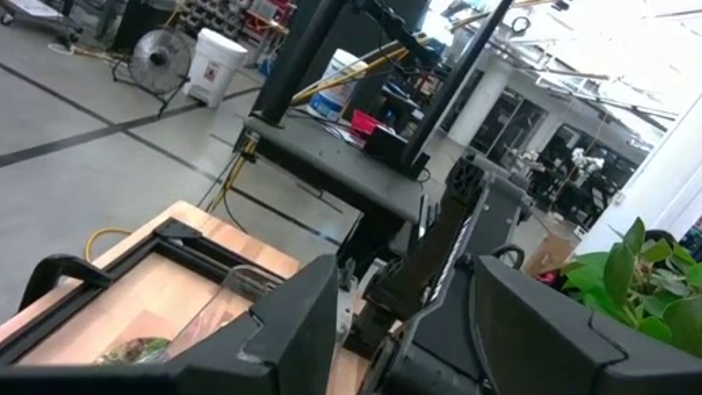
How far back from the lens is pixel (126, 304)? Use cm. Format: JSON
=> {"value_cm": 56.6}
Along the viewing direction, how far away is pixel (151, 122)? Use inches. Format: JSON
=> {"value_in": 125.6}
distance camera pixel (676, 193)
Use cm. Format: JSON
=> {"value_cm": 325.0}
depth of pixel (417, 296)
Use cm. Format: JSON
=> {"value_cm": 60.6}
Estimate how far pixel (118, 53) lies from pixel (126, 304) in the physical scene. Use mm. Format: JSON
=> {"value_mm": 3799}
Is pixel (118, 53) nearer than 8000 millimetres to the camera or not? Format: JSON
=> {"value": true}
